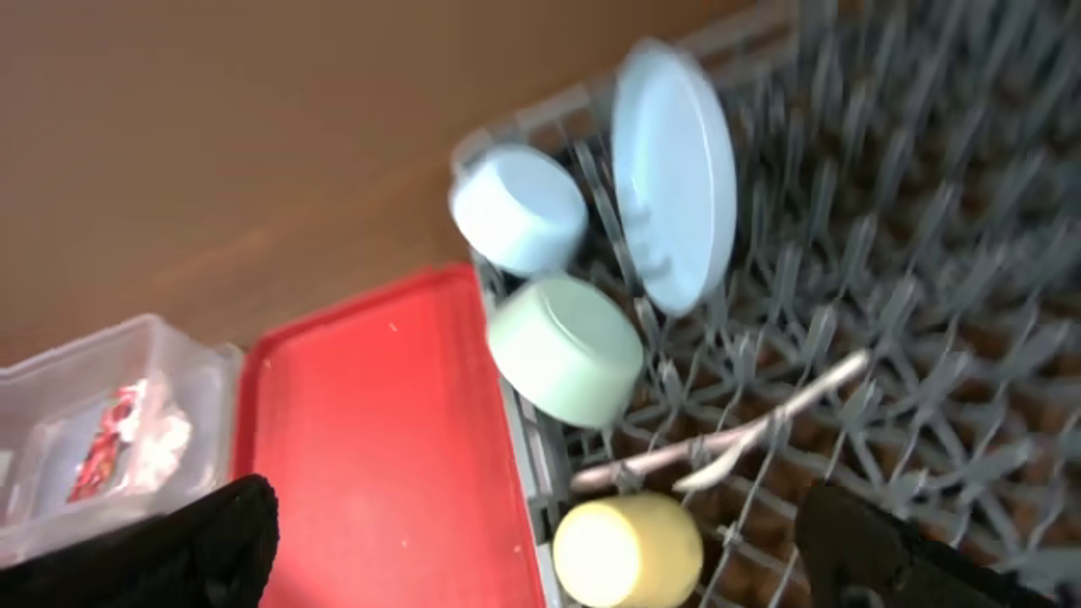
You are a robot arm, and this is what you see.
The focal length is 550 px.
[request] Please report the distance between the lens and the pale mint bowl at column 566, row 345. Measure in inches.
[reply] The depth is 14.0 in.
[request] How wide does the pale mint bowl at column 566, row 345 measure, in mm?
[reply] Just about 114 mm.
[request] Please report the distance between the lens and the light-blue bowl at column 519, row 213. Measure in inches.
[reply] I'd say 17.0 in.
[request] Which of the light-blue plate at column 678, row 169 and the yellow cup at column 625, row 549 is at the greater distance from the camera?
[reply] The light-blue plate is further.
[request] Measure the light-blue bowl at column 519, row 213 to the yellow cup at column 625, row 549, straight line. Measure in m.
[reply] About 0.251 m.
